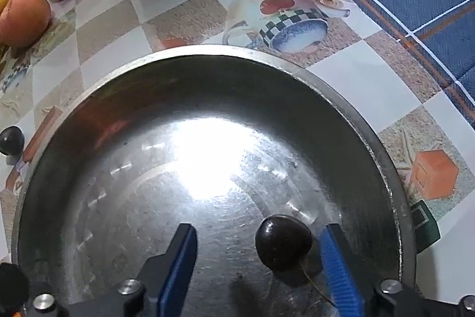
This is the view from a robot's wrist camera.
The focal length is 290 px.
Can you measure the steel bowl located at column 359, row 133 to the dark plum located at column 283, row 242 (centimeters)? Just the number.
6.2
Grasp planning: width of the dark plum located at column 283, row 242 (centimeters)? Just the number.
2.7
please estimate depth for the steel bowl located at column 359, row 133
Report lengths in centimeters. Just the number.
13.0
